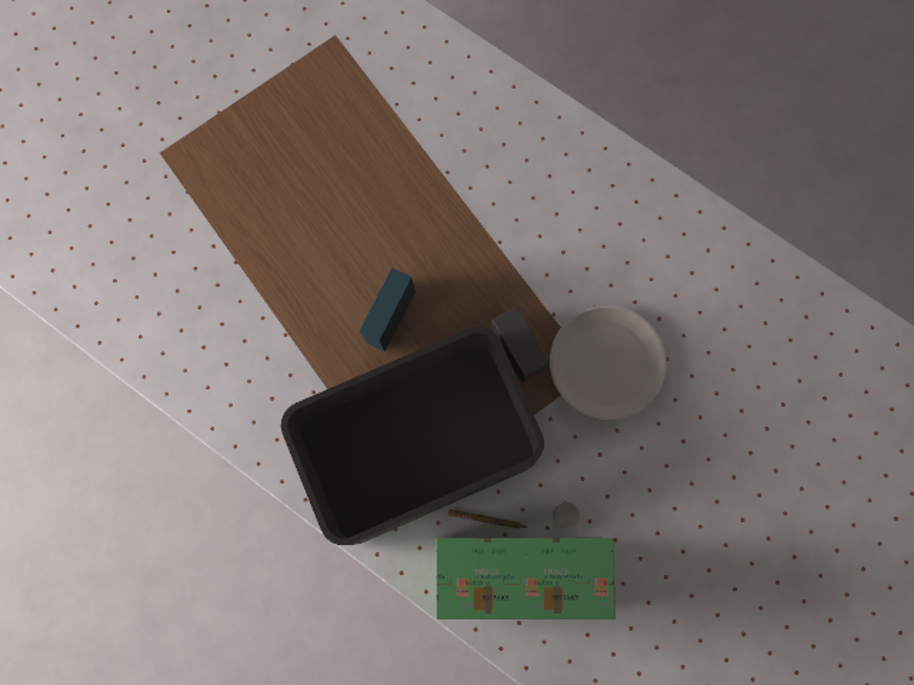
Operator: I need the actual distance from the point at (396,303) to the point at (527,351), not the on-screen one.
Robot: 158 mm.
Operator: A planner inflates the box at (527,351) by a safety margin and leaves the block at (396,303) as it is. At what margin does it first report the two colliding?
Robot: 100 mm.
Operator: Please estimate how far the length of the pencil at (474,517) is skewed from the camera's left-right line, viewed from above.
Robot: 10°.
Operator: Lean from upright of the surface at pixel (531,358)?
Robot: 90°.
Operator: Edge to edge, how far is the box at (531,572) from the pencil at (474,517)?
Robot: 10 mm.
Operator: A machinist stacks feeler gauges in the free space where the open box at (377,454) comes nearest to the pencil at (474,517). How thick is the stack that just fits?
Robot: 5 mm.
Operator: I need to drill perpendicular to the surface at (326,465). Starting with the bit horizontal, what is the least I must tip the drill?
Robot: 90°.
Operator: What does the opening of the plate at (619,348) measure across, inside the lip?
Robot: 129 mm.
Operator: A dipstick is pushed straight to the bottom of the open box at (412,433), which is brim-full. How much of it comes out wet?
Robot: 89 mm.
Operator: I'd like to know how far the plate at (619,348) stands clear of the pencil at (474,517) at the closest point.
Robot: 143 mm.
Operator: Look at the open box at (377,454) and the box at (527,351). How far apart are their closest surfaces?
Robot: 9 mm.
